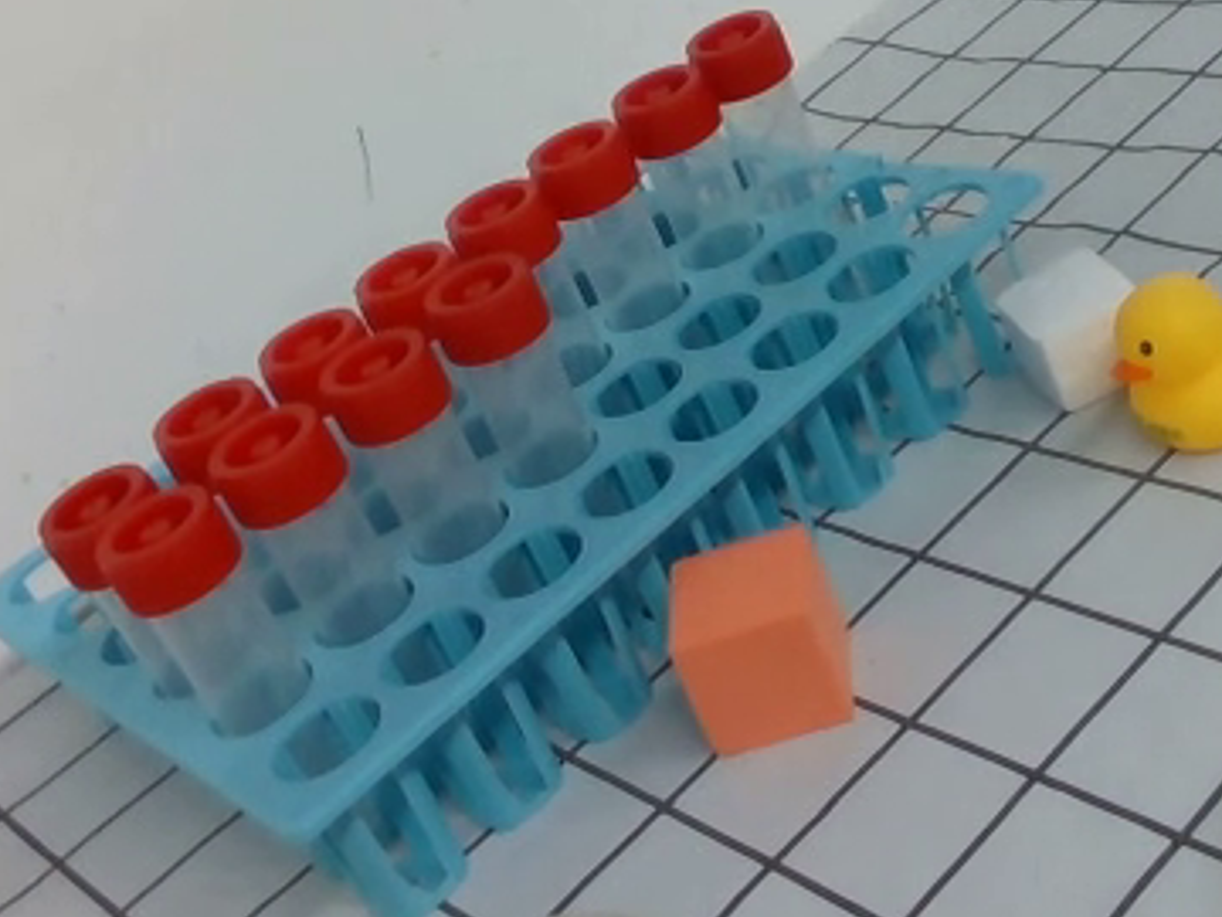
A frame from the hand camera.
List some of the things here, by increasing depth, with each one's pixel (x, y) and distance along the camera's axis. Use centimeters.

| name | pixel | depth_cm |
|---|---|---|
| orange cube | [758, 633] | 47.1 |
| white cube | [1057, 320] | 55.6 |

